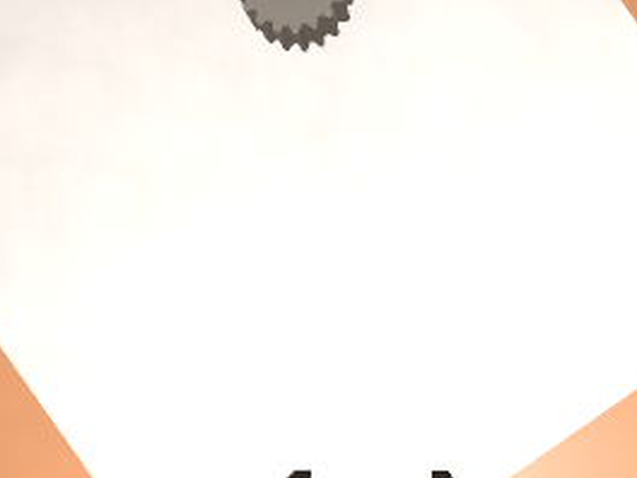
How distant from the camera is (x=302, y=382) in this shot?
0.32 m

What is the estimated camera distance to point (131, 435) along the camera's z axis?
0.33 m

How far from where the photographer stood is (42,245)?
0.34 metres

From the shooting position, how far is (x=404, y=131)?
1.059ft

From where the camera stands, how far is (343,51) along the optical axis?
0.33 metres

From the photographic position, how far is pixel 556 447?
0.30m

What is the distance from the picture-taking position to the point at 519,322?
307 mm

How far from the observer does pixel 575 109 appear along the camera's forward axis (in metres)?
0.31

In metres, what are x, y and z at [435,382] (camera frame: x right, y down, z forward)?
(0.051, 0.062, 0.310)

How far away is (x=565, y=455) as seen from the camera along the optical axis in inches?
11.83
